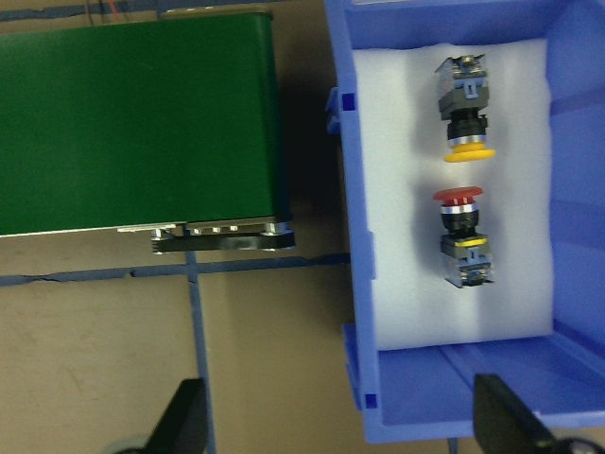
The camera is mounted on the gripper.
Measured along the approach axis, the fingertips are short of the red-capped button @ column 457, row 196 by 20.2 centimeters.
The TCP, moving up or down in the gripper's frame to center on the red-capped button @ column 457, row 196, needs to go 6.5 centimeters up.
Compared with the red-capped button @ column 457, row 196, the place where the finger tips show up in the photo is lower.
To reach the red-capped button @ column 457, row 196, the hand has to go right.
